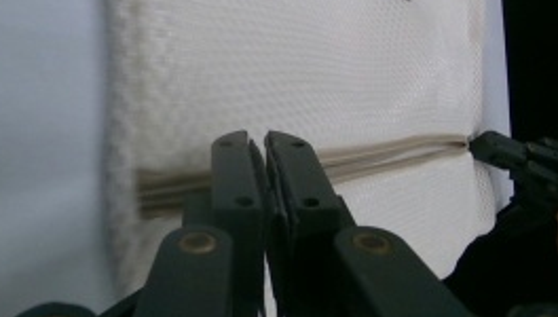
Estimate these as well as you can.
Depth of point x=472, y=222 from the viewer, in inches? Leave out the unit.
16

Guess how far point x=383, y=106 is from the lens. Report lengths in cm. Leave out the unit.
28

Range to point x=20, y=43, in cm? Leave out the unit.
10

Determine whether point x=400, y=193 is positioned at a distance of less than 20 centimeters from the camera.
Nope

